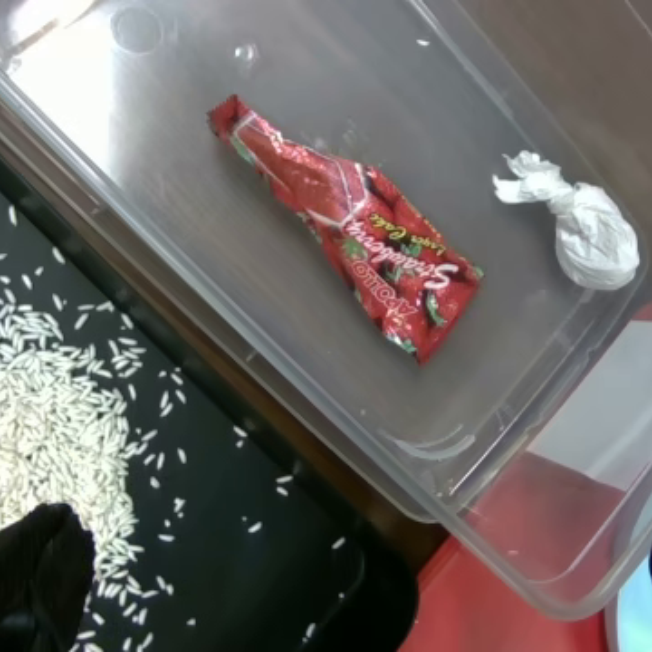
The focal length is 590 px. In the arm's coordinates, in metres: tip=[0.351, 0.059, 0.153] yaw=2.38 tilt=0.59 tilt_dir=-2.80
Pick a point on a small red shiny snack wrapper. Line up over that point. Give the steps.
Small red shiny snack wrapper: at (413, 279)
Spot straight below the gripper: (256, 430)
Error right in the image ~ 0.066 m
Error up in the image ~ 0.066 m
Image right, in the arm's axes = (cos(yaw), sin(yaw)) = (cos(2.38), sin(2.38)) = (-0.724, 0.690)
Image up, in the arm's axes = (-sin(yaw), cos(yaw)) = (-0.690, -0.724)
Move = error right * image right + error up * image up = 0.066 * (-0.724, 0.690) + 0.066 * (-0.690, -0.724) = (-0.093, -0.002) m
Target = tip + move = (0.351, 0.059) + (-0.093, -0.002) = (0.258, 0.057) m
Length of the move = sqrt((-0.093)**2 + (-0.002)**2) = 0.093 m
Already lined up (within 0.02 m)? 0.093 >= 0.02, so no
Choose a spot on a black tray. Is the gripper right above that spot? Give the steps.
Black tray: at (268, 582)
Spot straight below the gripper: (256, 430)
Error right in the image ~ 0.008 m
Error up in the image ~ -0.065 m
Image right, in the arm's axes = (cos(yaw), sin(yaw)) = (cos(2.38), sin(2.38)) = (-0.724, 0.690)
Image up, in the arm's axes = (-sin(yaw), cos(yaw)) = (-0.690, -0.724)
Move = error right * image right + error up * image up = 0.008 * (-0.724, 0.690) + (-0.065) * (-0.690, -0.724) = (0.039, 0.053) m
Target = tip + move = (0.351, 0.059) + (0.039, 0.053) = (0.390, 0.112) m
Length of the move = sqrt(0.039**2 + 0.053**2) = 0.066 m
Lined up (within 0.02 m)? 0.066 >= 0.02, so no
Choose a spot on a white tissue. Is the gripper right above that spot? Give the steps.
White tissue: at (598, 256)
Spot straight below the gripper: (256, 430)
Error right in the image ~ 0.150 m
Error up in the image ~ 0.079 m
Image right, in the arm's axes = (cos(yaw), sin(yaw)) = (cos(2.38), sin(2.38)) = (-0.724, 0.690)
Image up, in the arm's axes = (-sin(yaw), cos(yaw)) = (-0.690, -0.724)
Move = error right * image right + error up * image up = 0.150 * (-0.724, 0.690) + 0.079 * (-0.690, -0.724) = (-0.163, 0.046) m
Target = tip + move = (0.351, 0.059) + (-0.163, 0.046) = (0.188, 0.105) m
Length of the move = sqrt((-0.163)**2 + 0.046**2) = 0.169 m
Lined up (within 0.02 m)? 0.169 >= 0.02, so no
